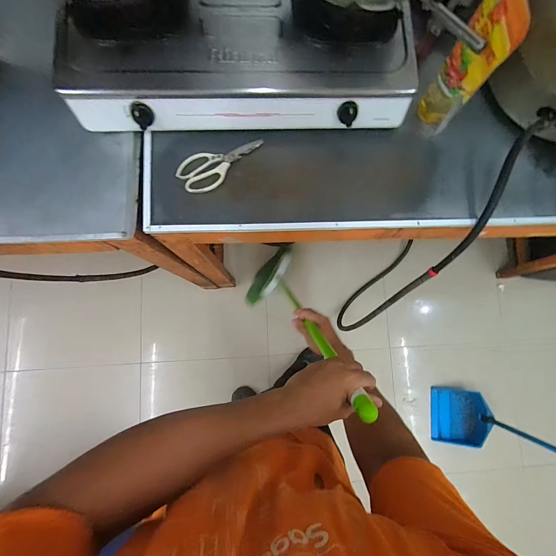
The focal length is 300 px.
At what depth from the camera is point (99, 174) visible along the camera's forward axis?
2.278ft

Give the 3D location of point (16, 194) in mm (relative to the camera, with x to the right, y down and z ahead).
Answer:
(-563, -177, 697)

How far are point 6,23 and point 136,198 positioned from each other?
49.7cm

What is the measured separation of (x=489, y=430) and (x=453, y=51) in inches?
57.22

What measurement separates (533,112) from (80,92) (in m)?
0.91

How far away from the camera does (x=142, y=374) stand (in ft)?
4.82

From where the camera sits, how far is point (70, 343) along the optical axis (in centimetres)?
168.6

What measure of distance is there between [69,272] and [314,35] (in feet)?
3.00

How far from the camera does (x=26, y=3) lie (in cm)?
74.8

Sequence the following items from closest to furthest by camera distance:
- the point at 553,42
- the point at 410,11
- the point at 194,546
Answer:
1. the point at 194,546
2. the point at 553,42
3. the point at 410,11

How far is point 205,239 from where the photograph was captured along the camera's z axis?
0.74 meters

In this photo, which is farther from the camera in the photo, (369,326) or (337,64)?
(369,326)

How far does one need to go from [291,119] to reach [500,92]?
472 mm

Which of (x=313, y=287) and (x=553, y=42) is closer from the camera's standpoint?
(x=553, y=42)

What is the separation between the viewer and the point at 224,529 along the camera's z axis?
228mm

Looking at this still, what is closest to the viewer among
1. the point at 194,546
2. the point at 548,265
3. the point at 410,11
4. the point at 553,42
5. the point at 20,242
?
the point at 194,546

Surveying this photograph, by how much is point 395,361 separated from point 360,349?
0.20m

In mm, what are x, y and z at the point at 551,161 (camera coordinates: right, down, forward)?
(656, -276, 680)

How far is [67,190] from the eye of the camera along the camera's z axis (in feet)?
2.28

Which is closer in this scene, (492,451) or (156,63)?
(156,63)

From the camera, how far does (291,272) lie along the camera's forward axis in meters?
1.57

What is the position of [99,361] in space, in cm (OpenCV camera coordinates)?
(-94.3, 45.3, 163.9)

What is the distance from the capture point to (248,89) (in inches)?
24.21
